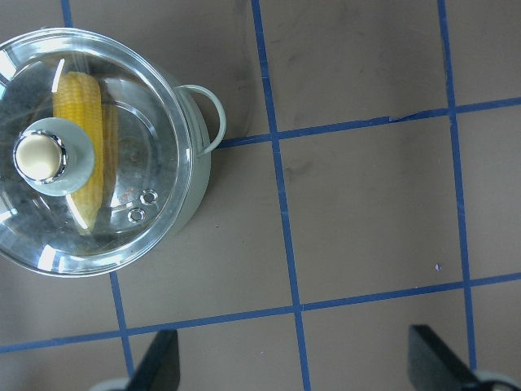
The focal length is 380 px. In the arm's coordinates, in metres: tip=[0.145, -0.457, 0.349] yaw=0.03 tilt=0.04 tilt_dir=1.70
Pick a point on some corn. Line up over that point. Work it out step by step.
Corn: pixel (76, 99)
Where the gripper would land: (273, 224)
Error right in the image ≈ -0.209 m
Error up in the image ≈ 0.151 m
Image right, in the arm's axes = (cos(yaw), sin(yaw)) = (cos(0.03), sin(0.03)) = (1.000, 0.030)
Image up, in the arm's axes = (-sin(yaw), cos(yaw)) = (-0.030, 1.000)
Move = error right · image right + error up · image up = -0.209 · (1.000, 0.030) + 0.151 · (-0.030, 1.000) = (-0.214, 0.145) m
Target = tip + move = (0.145, -0.457) + (-0.214, 0.145) = (-0.069, -0.312) m
Distance to move = √((-0.214)² + 0.145²) = 0.258 m
Already lined up (within 0.02 m)? 0.258 ≥ 0.02, so no
